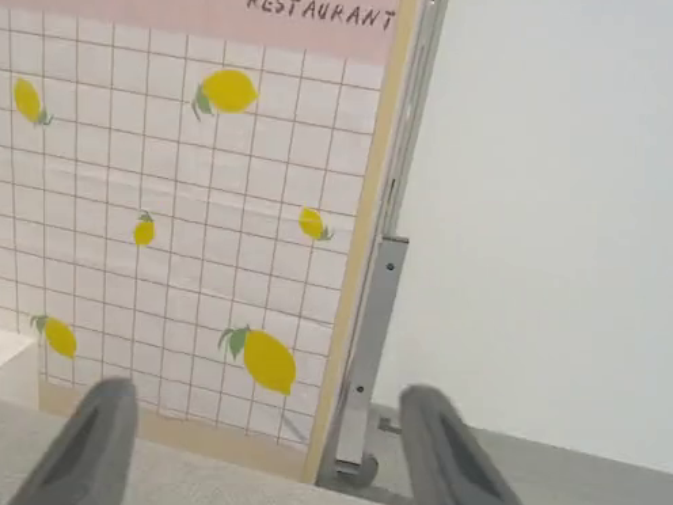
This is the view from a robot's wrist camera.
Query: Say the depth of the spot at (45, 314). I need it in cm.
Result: The camera is 99.9 cm from the spot at (45, 314).
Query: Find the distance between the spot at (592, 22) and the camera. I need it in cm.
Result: 96.2 cm.
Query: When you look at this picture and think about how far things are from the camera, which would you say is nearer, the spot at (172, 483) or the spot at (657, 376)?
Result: The spot at (172, 483) is closest.
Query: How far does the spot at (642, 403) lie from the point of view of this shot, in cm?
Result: That's 109.2 cm.
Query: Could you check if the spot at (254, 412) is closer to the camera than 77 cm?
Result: no
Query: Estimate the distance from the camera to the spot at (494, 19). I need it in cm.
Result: 97.7 cm or so.
